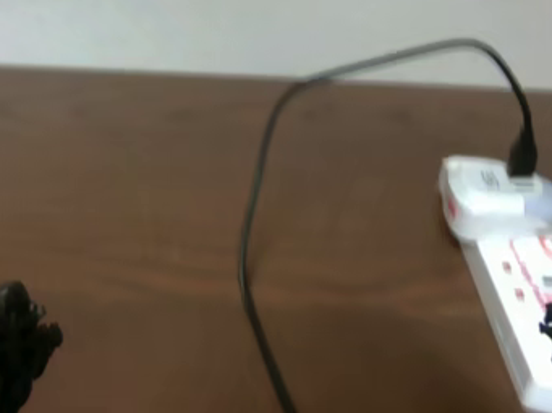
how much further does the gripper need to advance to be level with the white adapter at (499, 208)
Close to 21.2 centimeters.
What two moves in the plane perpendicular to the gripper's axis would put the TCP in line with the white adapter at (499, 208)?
Shift 13.2 centimeters right and 10.9 centimeters down.
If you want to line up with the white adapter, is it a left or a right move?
Easy: right.
